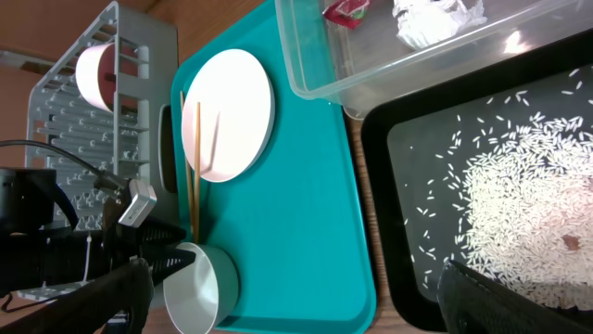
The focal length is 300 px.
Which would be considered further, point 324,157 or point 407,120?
point 324,157

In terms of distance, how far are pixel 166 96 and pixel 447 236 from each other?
0.469m

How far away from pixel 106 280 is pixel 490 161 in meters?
0.268

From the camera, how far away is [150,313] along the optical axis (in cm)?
51.9

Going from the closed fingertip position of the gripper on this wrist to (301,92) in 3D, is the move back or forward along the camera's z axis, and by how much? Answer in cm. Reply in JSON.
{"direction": "forward", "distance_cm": 13.7}

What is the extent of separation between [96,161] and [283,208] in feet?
1.763

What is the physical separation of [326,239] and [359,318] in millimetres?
82

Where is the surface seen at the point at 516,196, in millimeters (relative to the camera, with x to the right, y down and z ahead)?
(172, 23, 230)

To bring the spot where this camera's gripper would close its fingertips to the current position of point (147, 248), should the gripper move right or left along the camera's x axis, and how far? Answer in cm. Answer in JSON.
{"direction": "left", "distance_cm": 17.4}

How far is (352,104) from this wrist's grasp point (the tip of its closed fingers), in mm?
193

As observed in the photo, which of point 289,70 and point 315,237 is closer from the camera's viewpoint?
point 289,70

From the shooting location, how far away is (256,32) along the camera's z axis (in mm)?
424

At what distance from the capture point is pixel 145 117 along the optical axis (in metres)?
0.481

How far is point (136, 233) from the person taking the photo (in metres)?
0.359

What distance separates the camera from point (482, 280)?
7.6 cm

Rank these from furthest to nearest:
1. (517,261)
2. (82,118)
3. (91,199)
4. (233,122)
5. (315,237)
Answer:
1. (82,118)
2. (91,199)
3. (233,122)
4. (315,237)
5. (517,261)

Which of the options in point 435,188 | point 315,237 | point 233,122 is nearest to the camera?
point 435,188

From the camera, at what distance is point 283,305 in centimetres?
35.3

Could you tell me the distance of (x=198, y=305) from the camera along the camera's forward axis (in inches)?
16.97

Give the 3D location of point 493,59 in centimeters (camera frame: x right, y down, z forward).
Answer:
(14.0, -7.4, 20.9)

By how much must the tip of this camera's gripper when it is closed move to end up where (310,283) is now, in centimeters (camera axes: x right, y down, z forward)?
(1.9, 9.5, 23.8)

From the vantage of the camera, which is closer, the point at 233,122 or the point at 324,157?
the point at 324,157

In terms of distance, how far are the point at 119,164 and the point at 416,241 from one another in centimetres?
40.7

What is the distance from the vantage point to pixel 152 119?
1.593ft

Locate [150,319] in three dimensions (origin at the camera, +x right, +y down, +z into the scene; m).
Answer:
(-0.248, 0.266, 0.516)

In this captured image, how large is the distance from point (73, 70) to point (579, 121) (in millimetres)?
847

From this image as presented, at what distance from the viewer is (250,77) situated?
1.343ft
